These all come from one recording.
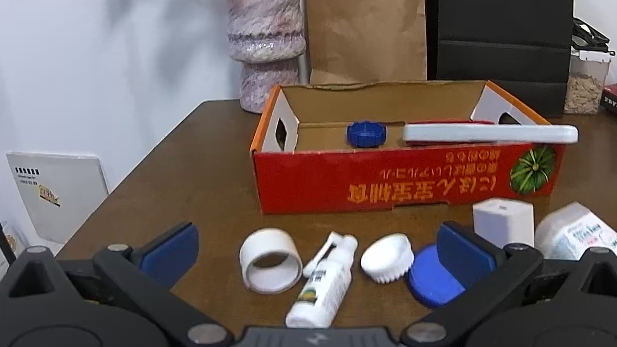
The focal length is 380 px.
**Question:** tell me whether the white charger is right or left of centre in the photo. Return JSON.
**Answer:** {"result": "right"}

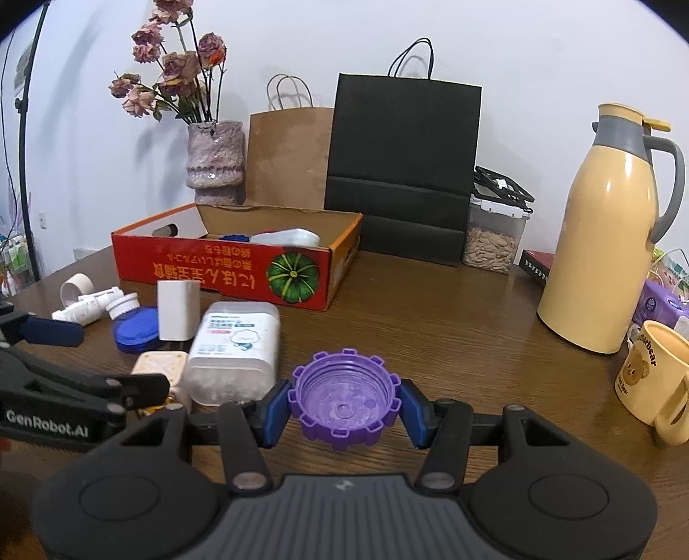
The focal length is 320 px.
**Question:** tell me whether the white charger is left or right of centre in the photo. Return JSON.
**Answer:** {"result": "left"}

